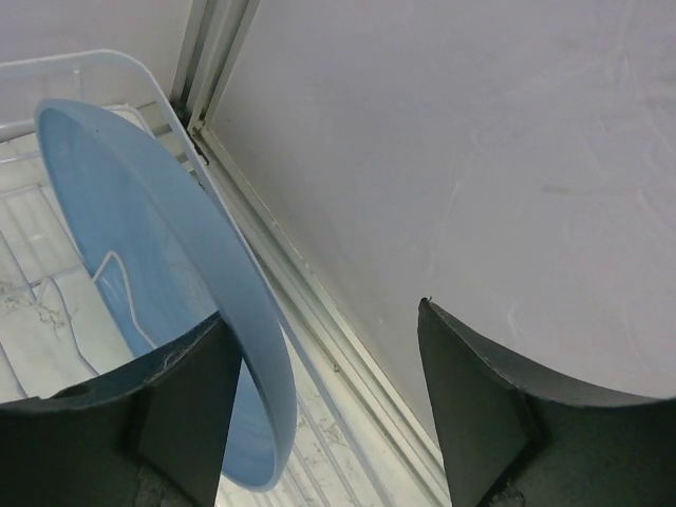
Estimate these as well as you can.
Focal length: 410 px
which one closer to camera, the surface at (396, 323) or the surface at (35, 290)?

surface at (35, 290)

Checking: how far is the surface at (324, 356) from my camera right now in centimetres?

36.0

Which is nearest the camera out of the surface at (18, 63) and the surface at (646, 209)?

surface at (646, 209)

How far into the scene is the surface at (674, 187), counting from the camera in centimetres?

17.8

